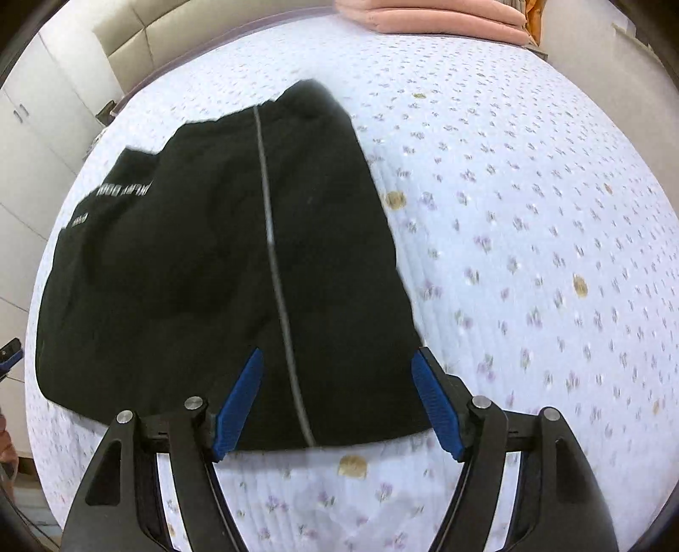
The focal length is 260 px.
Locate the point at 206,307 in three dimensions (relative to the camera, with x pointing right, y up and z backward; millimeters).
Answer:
(-88, -16, -159)

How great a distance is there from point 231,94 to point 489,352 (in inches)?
23.35

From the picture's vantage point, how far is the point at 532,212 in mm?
199

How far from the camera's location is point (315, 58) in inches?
16.03

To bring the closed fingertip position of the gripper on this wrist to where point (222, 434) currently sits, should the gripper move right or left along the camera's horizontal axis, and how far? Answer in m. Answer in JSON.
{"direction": "left", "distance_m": 0.036}

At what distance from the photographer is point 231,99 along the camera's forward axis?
15.21 inches

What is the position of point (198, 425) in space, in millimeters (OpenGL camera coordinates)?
(-43, -44, -64)

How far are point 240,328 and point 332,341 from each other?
5.8 centimetres

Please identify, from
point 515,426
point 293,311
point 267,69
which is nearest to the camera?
point 515,426

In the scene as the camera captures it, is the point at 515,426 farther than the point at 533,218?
No

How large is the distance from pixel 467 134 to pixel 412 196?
0.134m

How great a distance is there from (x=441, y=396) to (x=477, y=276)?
5.36 inches

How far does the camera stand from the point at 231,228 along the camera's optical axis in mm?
171

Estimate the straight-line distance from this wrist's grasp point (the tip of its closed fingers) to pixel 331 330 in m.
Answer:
0.022

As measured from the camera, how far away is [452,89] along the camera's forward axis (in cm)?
29.5

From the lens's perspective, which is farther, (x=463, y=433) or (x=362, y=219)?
(x=362, y=219)

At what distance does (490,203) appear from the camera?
210 millimetres

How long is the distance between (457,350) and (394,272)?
74mm

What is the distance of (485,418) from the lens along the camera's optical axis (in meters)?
0.063

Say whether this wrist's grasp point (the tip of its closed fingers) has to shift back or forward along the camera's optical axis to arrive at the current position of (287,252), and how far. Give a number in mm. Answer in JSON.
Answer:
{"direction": "forward", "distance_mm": 34}

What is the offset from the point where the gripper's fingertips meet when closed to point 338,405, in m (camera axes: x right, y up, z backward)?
(0.000, -0.032, -0.005)

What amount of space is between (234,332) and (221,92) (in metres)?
0.548

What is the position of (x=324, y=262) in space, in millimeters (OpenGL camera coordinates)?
(-8, 12, -163)

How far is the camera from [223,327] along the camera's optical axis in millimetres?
154

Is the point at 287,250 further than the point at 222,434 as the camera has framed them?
Yes

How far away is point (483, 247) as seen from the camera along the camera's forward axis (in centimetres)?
19.5

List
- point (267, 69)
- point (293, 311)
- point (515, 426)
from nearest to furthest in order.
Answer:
point (515, 426) < point (293, 311) < point (267, 69)
